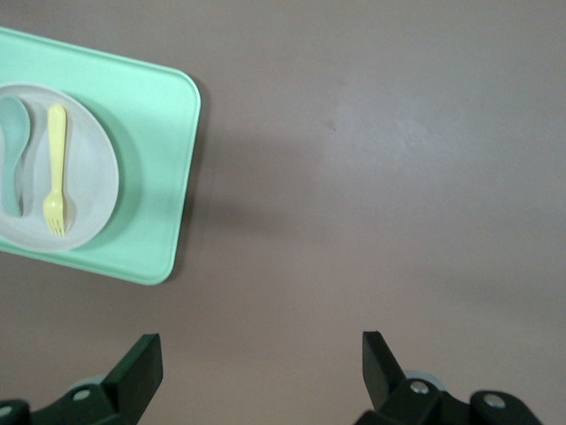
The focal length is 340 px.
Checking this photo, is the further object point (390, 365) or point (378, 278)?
point (378, 278)

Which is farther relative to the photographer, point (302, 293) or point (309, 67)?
point (302, 293)

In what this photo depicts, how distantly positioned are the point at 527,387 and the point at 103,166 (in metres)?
0.624

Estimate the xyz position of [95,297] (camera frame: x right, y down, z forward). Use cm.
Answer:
(-25.7, 11.4, 46.1)

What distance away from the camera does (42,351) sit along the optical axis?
48.3 centimetres

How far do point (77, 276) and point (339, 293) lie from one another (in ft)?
1.146

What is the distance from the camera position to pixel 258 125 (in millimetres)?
401

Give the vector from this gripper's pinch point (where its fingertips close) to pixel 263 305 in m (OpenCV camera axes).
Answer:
(-0.018, 0.061, 0.287)

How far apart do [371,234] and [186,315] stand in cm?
26.8

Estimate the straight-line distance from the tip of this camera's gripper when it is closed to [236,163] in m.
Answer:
0.280

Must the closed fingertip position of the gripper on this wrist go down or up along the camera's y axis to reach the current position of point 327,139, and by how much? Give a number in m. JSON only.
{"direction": "up", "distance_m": 0.147}

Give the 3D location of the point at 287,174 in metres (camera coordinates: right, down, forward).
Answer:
(0.003, -0.047, 0.412)

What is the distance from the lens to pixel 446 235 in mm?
418

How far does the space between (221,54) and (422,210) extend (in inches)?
11.70

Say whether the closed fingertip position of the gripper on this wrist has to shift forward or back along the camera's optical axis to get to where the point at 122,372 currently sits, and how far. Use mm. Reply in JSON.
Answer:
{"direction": "back", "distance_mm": 47}

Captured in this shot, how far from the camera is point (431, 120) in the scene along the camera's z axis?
15.36 inches

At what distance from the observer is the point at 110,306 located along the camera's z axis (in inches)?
18.22

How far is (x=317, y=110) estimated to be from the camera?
1.292 feet

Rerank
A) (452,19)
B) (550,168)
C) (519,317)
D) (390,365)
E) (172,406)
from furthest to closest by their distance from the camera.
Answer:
(172,406), (519,317), (550,168), (452,19), (390,365)

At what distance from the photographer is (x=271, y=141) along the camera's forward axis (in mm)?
404

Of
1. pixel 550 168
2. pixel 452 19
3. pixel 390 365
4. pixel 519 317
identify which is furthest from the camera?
pixel 519 317

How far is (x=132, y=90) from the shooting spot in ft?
1.302

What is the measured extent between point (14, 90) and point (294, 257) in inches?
14.94

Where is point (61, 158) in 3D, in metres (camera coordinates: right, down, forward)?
(-0.270, -0.067, 0.410)

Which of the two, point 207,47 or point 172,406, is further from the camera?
point 172,406

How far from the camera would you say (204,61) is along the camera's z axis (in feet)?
1.273

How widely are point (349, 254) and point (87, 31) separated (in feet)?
1.324
